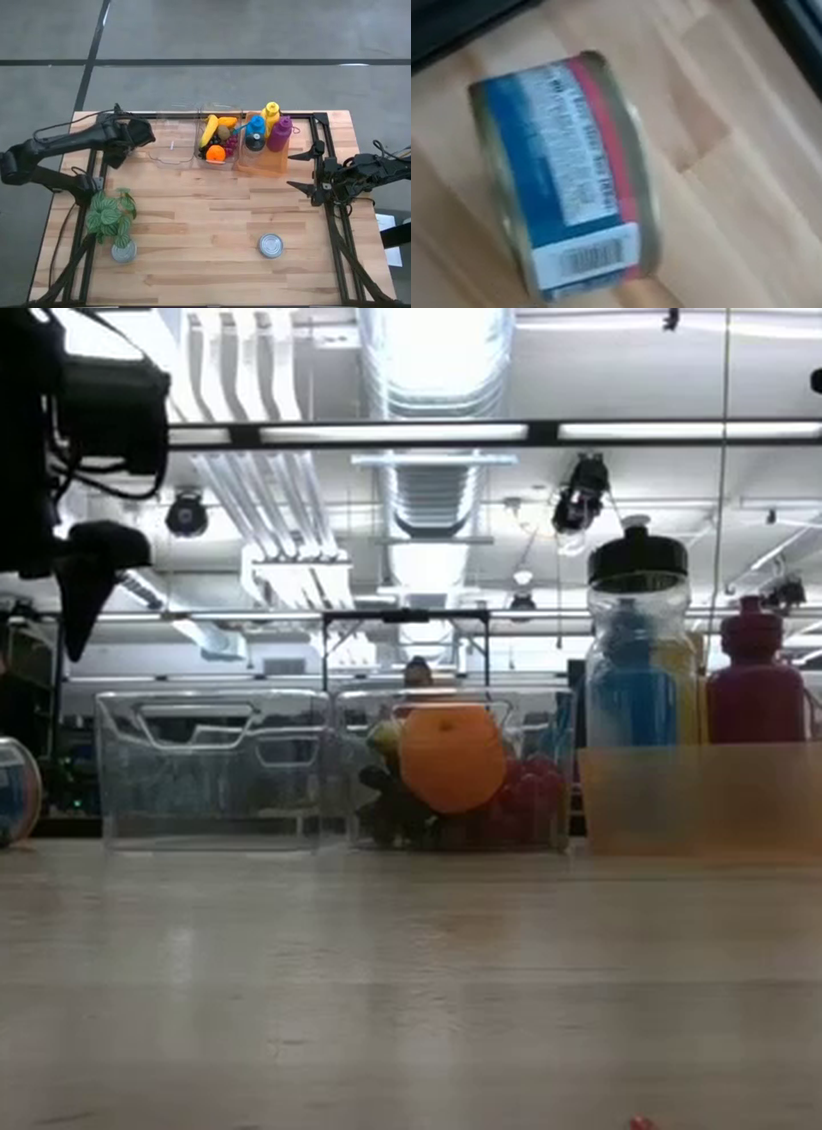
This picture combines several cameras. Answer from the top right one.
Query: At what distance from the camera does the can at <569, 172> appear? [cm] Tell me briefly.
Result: 15.5 centimetres from the camera.
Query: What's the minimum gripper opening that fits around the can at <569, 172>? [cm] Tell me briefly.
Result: Probably around 4.6 centimetres.
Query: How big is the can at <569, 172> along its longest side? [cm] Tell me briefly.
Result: 7.3 centimetres end to end.
